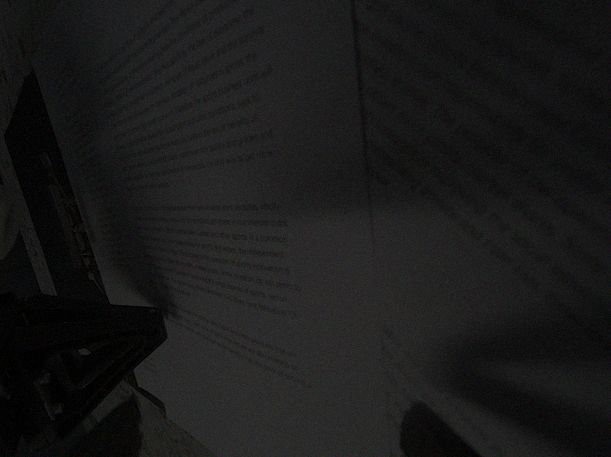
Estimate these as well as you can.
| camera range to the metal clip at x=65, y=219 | 336 mm |
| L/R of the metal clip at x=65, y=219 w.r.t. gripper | Left |
